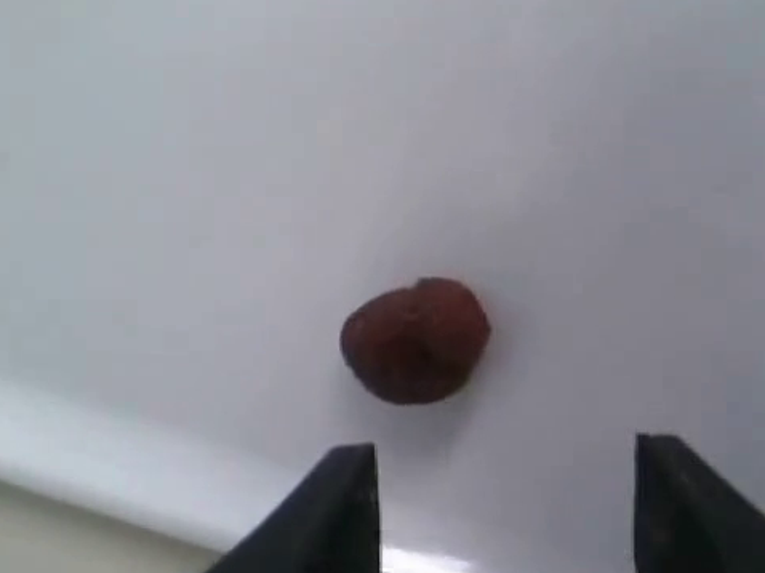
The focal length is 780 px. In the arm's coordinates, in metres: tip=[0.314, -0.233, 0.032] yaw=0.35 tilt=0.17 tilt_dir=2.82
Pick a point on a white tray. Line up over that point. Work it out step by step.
White tray: pixel (704, 181)
Going straight down, the gripper lands at: (530, 388)
Gap right in the image ≈ 0.033 m
Gap up in the image ≈ 0.043 m
Image right, in the arm's axes = (cos(yaw), sin(yaw)) = (cos(0.35), sin(0.35)) = (0.939, 0.343)
Image up, in the arm's axes = (-sin(yaw), cos(yaw)) = (-0.343, 0.939)
Move = gap right * image right + gap up * image up = 0.033 * (0.939, 0.343) + 0.043 * (-0.343, 0.939) = (0.016, 0.052) m
Target = tip + move = (0.314, -0.233) + (0.016, 0.052) = (0.330, -0.181) m
Length of the move = sqrt(0.016^2 + 0.052^2) = 0.054 m
Lined up to begin with (within 0.02 m)? 0.054 >= 0.02, so no
